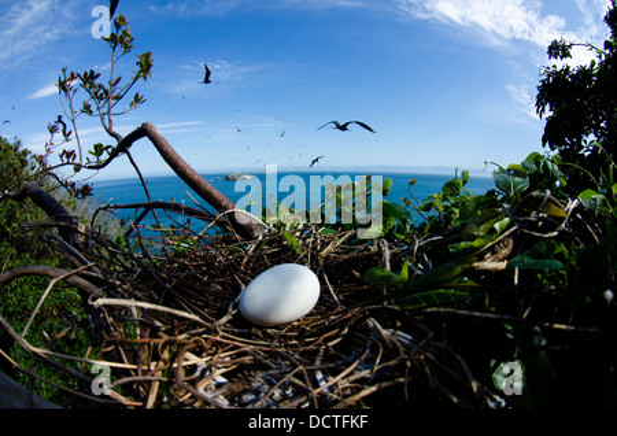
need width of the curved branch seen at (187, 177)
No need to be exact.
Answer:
Best guess: 27 mm.
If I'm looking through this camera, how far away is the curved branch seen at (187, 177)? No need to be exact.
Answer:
Depth: 749 mm.
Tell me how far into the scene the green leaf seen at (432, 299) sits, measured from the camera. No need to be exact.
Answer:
It's about 405 mm away.
